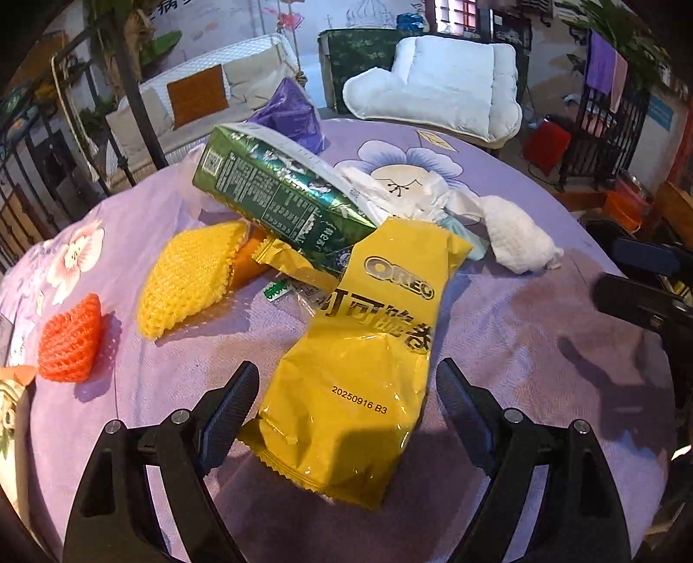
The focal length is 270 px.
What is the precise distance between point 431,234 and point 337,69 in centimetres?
209.0

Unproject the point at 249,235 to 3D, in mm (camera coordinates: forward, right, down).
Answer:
(141, -56, -32)

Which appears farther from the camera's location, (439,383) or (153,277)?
(153,277)

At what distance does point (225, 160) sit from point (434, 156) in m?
0.19

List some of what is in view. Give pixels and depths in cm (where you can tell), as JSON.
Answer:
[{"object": "yellow Oreo wrapper", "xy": [364, 368], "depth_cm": 9.5}, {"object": "yellow foam net", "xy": [186, 277]}, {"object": "purple bag", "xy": [290, 113], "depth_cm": 20.3}, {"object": "round bench", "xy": [542, 347], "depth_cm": 11.8}, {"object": "orange foam net", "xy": [69, 342]}, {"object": "green foil packet", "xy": [277, 199], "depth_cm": 12.0}]

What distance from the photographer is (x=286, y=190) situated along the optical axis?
0.12 meters

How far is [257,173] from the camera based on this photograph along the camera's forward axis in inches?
4.54

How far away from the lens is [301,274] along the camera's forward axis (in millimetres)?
127

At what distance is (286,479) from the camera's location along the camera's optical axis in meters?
0.09

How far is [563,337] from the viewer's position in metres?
0.12

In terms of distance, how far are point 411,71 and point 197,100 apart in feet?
4.28

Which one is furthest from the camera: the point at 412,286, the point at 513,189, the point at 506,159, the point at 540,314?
the point at 506,159

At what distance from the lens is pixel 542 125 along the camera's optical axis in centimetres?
103.5

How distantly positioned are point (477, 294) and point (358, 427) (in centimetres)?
10.6

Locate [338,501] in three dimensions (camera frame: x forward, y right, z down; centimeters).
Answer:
(8.7, -0.4, 8.9)

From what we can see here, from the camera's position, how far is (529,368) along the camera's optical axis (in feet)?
0.37

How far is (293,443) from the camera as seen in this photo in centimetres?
8.0

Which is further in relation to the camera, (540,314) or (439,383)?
(540,314)
